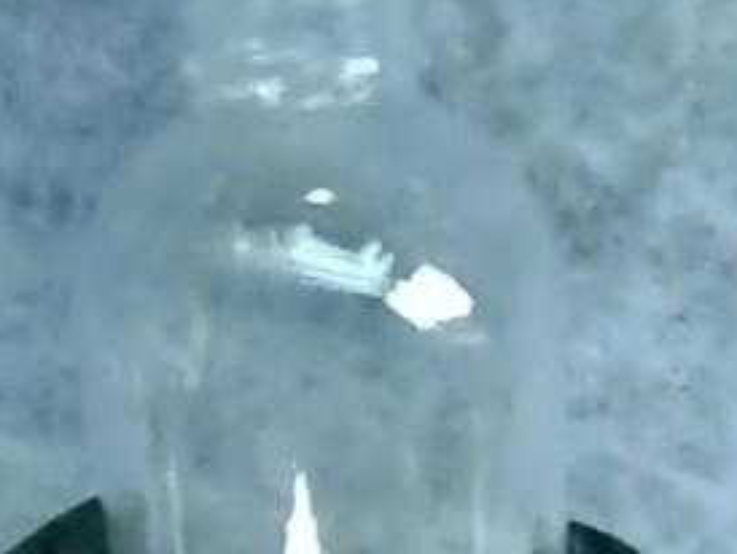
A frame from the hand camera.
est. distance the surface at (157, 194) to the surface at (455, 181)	2.9 centimeters
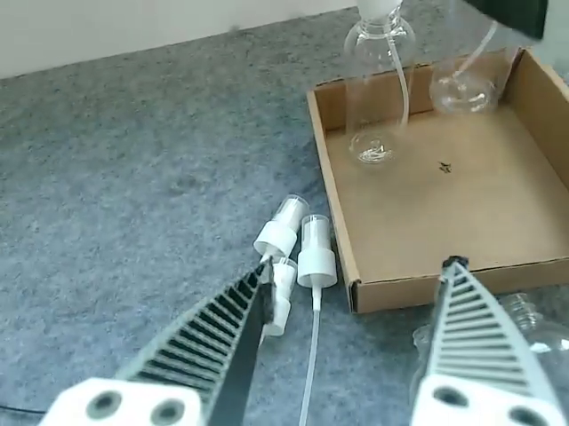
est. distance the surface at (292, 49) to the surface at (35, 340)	31.5 centimeters
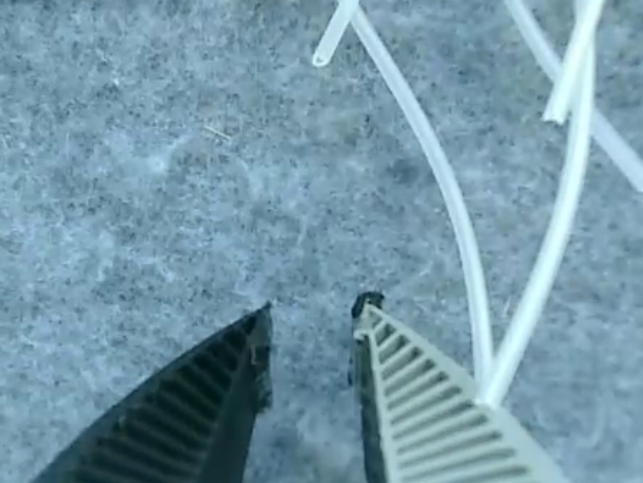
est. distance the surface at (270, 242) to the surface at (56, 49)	6.4 centimeters
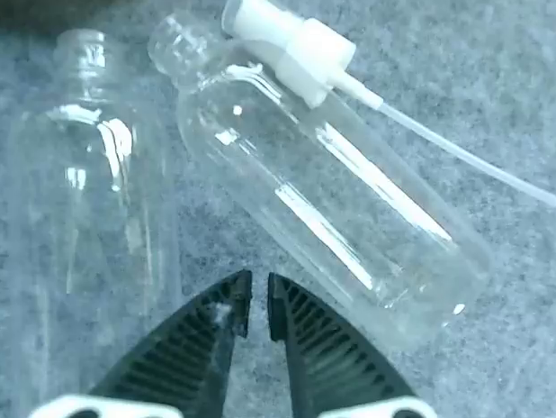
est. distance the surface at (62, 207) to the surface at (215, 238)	4.9 centimeters
